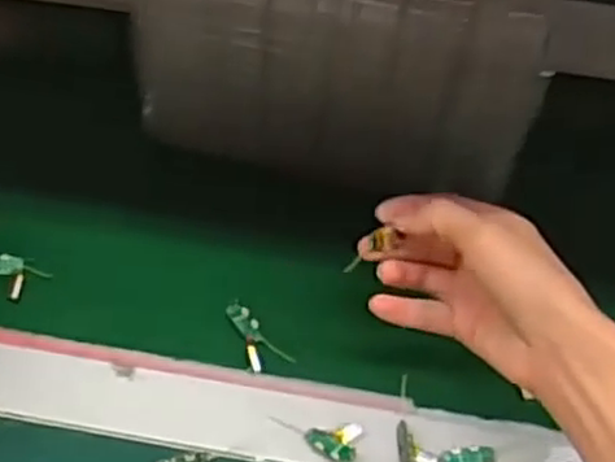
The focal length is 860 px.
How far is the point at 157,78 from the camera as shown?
0.541 metres

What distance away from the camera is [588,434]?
38.6 centimetres

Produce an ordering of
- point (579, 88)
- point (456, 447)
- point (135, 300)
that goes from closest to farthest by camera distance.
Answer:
point (456, 447) < point (135, 300) < point (579, 88)

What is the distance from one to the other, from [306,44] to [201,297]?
0.172 meters

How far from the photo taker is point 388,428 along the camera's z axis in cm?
46.4

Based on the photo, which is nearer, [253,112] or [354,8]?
[354,8]

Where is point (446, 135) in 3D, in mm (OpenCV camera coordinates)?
(87, -60, 539)

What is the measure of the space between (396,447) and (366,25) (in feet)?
0.752

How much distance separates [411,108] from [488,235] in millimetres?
141

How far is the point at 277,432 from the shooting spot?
0.461 m

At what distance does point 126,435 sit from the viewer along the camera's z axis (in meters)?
0.451

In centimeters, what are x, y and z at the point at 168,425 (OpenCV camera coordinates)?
(-7.4, 10.2, 46.0)

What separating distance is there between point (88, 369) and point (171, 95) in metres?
0.184

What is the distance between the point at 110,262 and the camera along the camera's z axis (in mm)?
555

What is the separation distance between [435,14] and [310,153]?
0.482ft

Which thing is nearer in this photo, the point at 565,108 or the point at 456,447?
the point at 456,447

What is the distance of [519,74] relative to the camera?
0.478m

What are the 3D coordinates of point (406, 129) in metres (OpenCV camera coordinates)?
(0.063, -0.065, 0.543)

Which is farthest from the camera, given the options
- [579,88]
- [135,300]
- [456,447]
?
[579,88]

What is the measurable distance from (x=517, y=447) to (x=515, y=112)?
188 millimetres

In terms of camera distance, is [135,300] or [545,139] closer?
[135,300]

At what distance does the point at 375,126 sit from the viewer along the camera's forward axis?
550 millimetres

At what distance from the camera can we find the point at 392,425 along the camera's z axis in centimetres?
46.6
